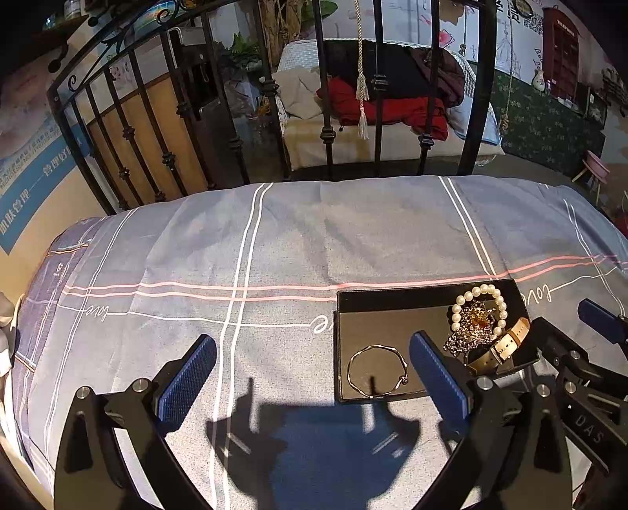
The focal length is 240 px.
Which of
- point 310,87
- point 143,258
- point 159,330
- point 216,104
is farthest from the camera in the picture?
point 310,87

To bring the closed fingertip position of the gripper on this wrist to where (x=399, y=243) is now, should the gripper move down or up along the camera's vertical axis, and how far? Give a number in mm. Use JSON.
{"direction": "up", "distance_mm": 62}

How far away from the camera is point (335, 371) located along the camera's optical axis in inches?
7.97

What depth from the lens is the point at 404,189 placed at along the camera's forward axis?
34.4 cm

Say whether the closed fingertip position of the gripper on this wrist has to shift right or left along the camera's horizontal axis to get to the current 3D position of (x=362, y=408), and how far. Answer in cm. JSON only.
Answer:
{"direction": "right", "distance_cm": 4.2}

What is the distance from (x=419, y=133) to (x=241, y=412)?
1081 mm

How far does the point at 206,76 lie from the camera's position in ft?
2.55

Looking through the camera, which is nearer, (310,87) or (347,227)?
(347,227)

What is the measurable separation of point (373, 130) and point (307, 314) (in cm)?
91.4

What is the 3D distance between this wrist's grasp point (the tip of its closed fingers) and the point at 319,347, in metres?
0.10

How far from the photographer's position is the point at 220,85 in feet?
1.27

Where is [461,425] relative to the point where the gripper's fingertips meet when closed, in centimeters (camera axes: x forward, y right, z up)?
(-7.6, 4.8, -1.7)

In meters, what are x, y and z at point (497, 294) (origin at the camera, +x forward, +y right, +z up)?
(0.190, 0.185, -0.029)

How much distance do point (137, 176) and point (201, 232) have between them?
56.0 cm

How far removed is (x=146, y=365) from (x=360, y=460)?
0.766ft

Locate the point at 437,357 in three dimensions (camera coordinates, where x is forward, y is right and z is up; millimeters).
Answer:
(84, 51, -38)

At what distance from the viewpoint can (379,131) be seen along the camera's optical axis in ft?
1.48

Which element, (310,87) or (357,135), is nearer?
(357,135)

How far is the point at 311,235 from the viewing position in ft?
0.97

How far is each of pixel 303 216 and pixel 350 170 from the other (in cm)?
76.2

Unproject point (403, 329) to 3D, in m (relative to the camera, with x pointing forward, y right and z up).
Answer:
(0.219, 0.088, -0.064)

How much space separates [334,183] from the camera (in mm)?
373

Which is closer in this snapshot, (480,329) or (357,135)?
(480,329)

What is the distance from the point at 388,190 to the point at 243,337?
288mm

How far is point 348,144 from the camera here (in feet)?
2.94

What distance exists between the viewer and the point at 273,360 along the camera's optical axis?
0.693ft

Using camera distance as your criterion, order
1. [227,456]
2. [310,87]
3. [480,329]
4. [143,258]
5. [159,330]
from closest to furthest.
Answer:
[227,456], [480,329], [159,330], [143,258], [310,87]
